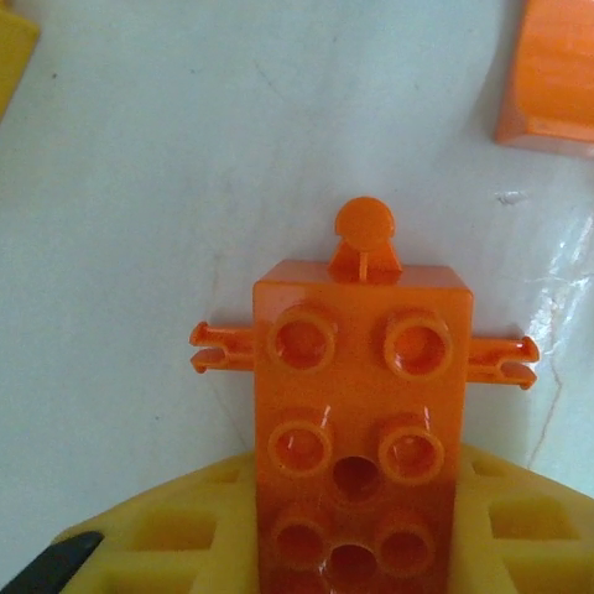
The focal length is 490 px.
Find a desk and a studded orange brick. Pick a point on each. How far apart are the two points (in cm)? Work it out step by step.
Desk: pixel (136, 186), depth ~ 8.7 cm
Studded orange brick: pixel (359, 421), depth ~ 7.1 cm
Gap across the image ~ 5.5 cm
Depth gap = 8.7 - 7.1 = 1.6 cm
Distance = sqrt(gap across the image**2 + depth gap**2) = sqrt(5.5**2 + 1.6**2) = 5.7 cm
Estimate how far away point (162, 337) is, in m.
0.09
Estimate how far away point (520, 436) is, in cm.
9.3
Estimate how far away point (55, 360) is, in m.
0.10
